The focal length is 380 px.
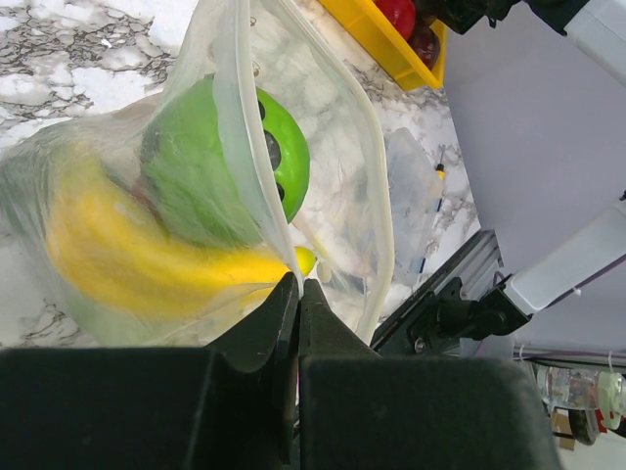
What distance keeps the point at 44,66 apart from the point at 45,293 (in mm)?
172

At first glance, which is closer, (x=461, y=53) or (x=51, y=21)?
(x=51, y=21)

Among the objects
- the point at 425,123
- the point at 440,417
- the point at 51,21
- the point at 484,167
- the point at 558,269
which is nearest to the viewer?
the point at 440,417

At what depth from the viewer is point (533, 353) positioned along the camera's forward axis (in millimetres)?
867

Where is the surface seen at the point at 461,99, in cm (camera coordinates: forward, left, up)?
(79.2, -30.3, 29.2)

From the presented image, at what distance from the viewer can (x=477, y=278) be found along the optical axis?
79.1 cm

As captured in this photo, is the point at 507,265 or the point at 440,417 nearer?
the point at 440,417

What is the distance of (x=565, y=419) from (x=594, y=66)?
1.258 m

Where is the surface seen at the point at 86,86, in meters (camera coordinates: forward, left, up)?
(0.309, 0.187, 0.125)

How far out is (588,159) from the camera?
0.695 metres

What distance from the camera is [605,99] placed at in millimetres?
649

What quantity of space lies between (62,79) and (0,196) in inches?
4.10

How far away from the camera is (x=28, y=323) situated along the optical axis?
0.267 meters

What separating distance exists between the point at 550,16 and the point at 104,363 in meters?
0.546

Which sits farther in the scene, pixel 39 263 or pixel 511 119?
pixel 511 119

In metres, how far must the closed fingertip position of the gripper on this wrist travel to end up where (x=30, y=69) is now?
0.287

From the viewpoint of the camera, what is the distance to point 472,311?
1.964ft

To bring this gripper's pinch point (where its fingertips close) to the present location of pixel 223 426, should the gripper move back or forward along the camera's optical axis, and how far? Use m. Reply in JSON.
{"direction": "back", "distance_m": 0.106}

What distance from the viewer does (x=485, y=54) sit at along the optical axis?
2.410 feet

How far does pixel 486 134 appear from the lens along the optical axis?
0.787 m

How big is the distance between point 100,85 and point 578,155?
0.771 meters

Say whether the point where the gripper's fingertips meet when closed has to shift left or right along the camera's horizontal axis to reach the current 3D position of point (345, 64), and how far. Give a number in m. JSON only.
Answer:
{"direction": "right", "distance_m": 0.050}

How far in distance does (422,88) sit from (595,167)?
348 millimetres

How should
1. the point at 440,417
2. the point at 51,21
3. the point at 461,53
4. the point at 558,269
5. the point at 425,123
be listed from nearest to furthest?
the point at 440,417, the point at 51,21, the point at 558,269, the point at 425,123, the point at 461,53

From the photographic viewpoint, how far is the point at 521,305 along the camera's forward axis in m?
0.535

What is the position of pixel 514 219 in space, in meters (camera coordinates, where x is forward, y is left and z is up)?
(0.817, -0.426, 0.043)

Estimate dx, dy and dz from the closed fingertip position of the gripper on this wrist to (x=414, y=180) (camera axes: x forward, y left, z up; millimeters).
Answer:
(439, -158, 109)
